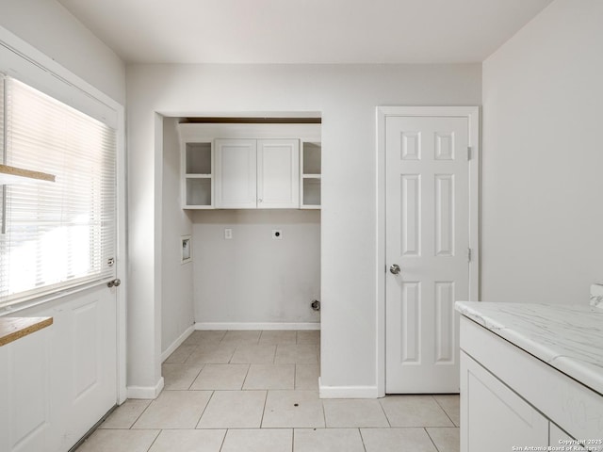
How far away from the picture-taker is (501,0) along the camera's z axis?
161 cm

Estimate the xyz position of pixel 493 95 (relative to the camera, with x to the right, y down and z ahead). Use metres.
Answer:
(1.35, -0.92, 2.14)

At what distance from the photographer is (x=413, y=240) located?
2.28 m

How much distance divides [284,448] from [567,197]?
2.04 metres

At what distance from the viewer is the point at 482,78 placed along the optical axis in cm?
227

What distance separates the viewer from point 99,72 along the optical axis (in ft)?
6.38

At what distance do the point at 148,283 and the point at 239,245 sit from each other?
1.46 m

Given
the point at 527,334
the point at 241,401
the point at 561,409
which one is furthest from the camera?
the point at 241,401

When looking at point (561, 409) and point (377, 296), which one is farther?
point (377, 296)

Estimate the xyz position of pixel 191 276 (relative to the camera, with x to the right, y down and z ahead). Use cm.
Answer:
(-130, 60, 360)

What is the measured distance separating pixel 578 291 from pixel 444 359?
3.62ft

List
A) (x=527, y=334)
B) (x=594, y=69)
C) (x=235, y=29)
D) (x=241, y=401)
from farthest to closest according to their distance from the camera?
(x=241, y=401) → (x=235, y=29) → (x=594, y=69) → (x=527, y=334)

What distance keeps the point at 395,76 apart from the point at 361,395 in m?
2.39

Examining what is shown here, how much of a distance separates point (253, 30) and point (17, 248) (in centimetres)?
170

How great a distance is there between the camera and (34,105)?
145 cm

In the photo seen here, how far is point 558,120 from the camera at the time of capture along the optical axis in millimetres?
1584

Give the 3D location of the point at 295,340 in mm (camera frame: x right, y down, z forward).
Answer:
(-67, 1254, 3328)

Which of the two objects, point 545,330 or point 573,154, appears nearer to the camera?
point 545,330

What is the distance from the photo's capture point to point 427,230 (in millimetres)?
2279

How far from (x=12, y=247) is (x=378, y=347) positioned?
7.32ft

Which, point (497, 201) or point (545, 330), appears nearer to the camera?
point (545, 330)

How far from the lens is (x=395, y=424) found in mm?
1974

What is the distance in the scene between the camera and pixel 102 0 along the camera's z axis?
1606mm
